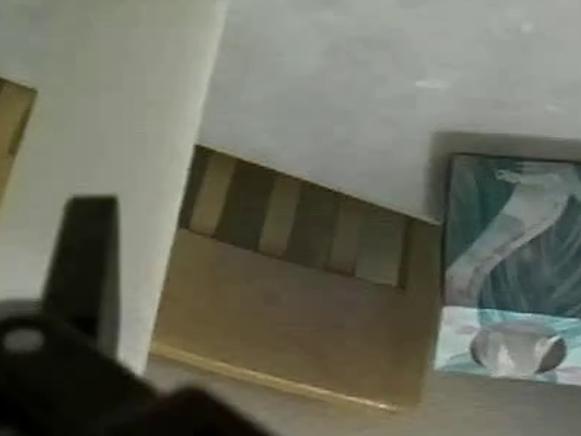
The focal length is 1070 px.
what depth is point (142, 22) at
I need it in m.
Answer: 0.659 m
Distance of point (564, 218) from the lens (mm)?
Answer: 824 mm
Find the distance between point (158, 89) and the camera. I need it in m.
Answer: 0.641 m
